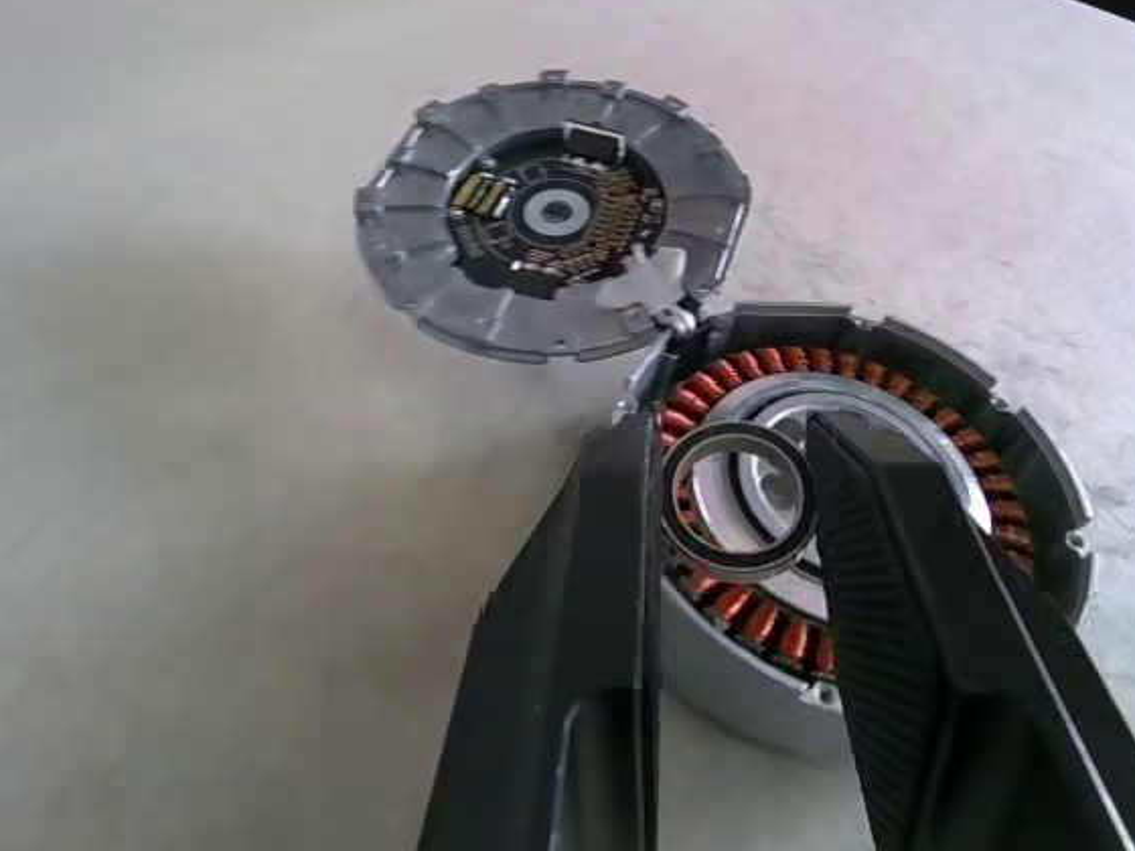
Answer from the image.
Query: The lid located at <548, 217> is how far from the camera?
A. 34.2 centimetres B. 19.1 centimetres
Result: B.
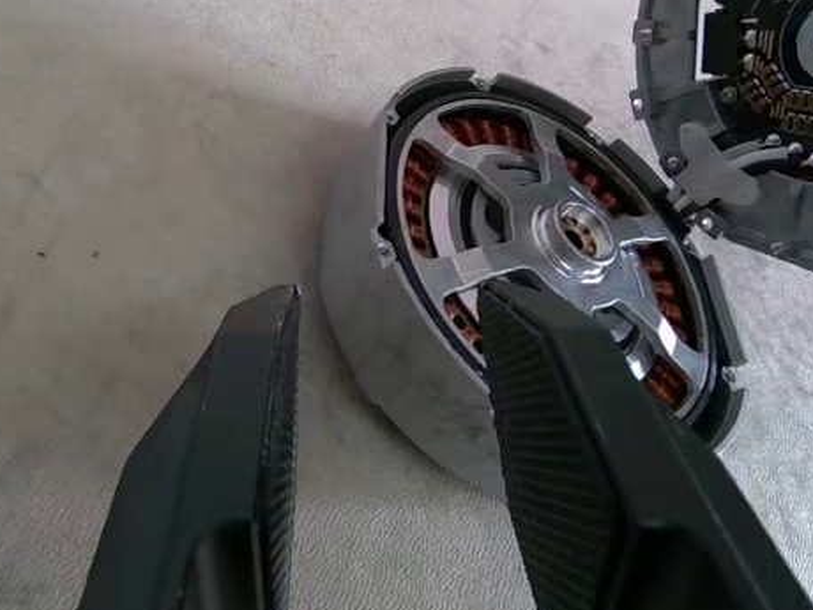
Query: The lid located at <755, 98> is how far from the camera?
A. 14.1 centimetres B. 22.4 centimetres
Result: A.
